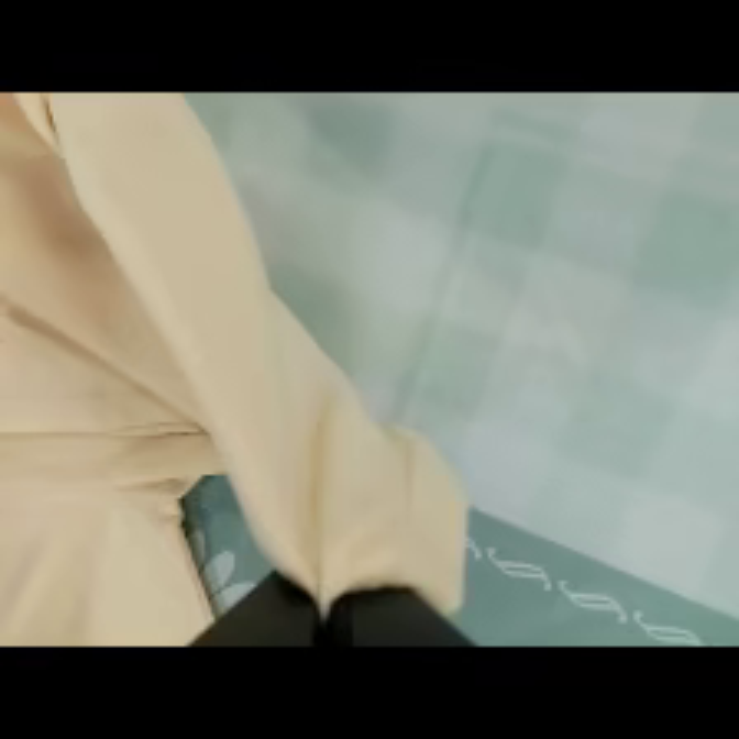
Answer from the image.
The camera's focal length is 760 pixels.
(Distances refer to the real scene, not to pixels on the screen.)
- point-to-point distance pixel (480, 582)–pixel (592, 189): 0.193 m
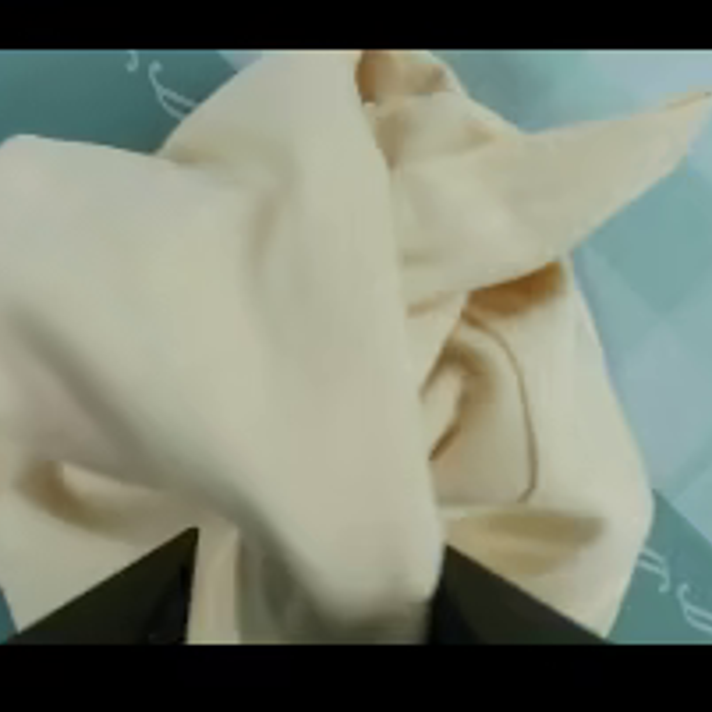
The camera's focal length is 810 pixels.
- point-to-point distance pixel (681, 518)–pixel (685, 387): 0.046 m
